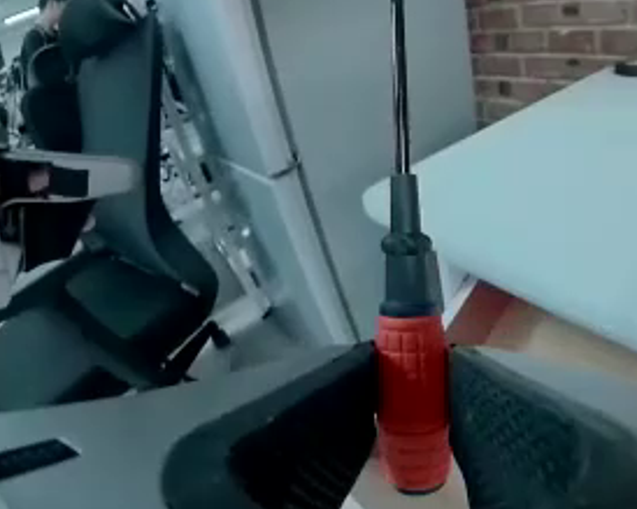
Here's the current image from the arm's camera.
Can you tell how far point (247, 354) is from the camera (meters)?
about 1.200 m
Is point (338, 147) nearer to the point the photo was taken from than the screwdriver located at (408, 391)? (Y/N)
N
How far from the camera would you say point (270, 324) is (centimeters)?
about 127.9 cm
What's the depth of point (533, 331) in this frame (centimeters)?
about 35.2 cm
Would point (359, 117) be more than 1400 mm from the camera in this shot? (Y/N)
N
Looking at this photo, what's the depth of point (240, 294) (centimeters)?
about 146.6 cm
